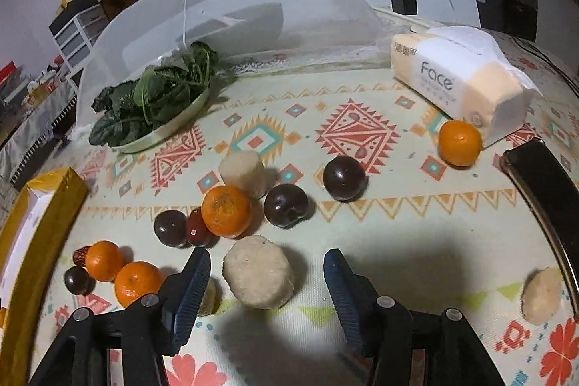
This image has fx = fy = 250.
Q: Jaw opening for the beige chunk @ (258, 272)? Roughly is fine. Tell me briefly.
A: The estimated width of the beige chunk @ (258, 272) is 3 centimeters.
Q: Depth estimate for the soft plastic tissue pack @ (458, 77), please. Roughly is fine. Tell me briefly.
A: From the lens, the soft plastic tissue pack @ (458, 77) is about 14 centimeters away.
